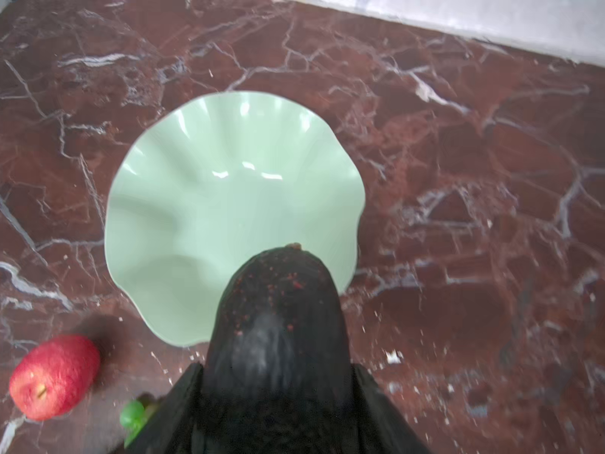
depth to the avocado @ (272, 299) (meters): 0.075
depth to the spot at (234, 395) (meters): 0.069
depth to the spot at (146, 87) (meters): 0.329
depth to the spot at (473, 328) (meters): 0.260
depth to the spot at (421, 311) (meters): 0.262
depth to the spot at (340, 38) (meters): 0.364
